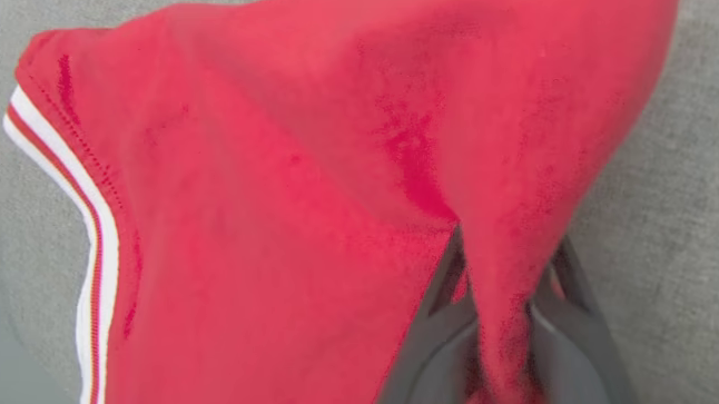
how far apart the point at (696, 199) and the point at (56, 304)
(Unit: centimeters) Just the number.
23.8
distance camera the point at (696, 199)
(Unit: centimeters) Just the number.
10.1
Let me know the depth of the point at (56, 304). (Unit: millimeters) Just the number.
250
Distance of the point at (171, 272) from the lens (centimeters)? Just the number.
17.2
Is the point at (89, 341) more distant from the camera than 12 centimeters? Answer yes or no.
yes
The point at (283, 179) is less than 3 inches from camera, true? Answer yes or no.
no
